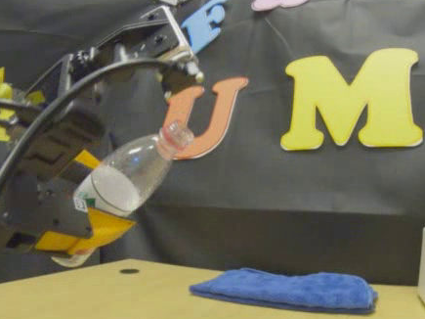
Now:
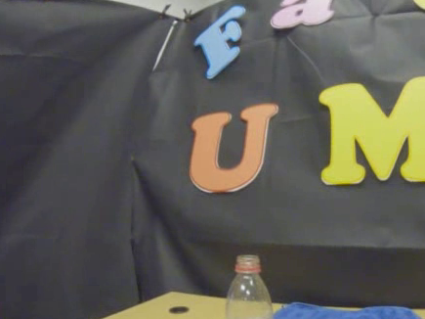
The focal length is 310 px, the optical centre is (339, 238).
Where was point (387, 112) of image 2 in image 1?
[349, 80]
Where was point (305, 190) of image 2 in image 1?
[265, 156]
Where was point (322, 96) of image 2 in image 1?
[289, 68]
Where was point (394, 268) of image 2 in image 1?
[347, 237]
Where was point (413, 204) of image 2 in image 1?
[371, 169]
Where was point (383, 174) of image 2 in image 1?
[341, 139]
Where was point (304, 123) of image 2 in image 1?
[270, 94]
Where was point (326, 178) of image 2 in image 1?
[286, 144]
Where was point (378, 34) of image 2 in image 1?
[350, 14]
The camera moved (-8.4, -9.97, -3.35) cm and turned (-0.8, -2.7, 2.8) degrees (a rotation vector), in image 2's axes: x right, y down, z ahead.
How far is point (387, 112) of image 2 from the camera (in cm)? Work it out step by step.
Same point in image 1: (349, 80)
Lens distortion: too large to triangulate
Depth by eye ≈ 73.1 cm
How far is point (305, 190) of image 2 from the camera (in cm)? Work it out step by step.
Same point in image 1: (265, 156)
Lens distortion: too large to triangulate
Depth by eye ≈ 81.6 cm
